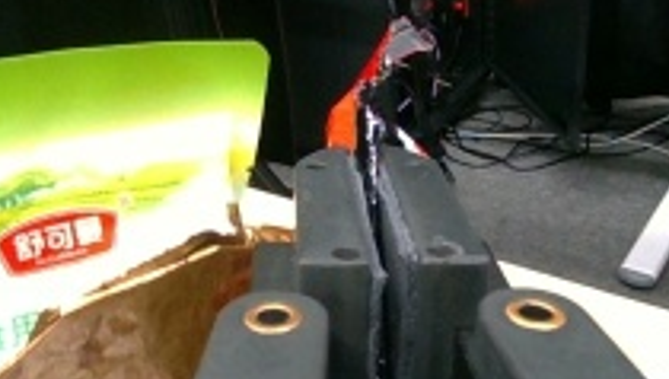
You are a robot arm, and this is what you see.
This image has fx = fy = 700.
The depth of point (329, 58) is 1.65m.
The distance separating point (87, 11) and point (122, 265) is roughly 1.23m.
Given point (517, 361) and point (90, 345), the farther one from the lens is point (90, 345).
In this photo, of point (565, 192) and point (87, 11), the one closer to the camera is point (87, 11).
